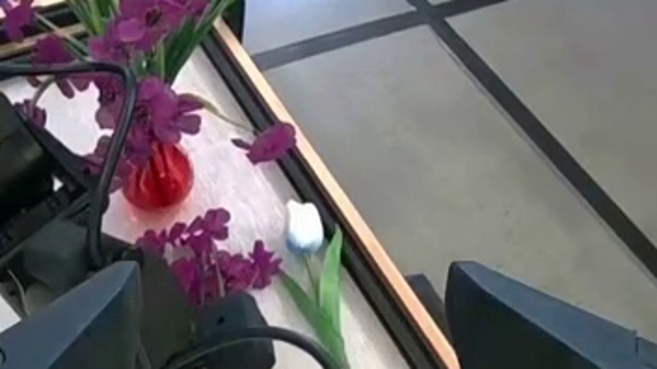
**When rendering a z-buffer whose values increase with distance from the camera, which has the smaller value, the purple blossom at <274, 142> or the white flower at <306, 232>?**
the purple blossom

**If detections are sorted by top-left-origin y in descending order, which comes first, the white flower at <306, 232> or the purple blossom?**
the white flower

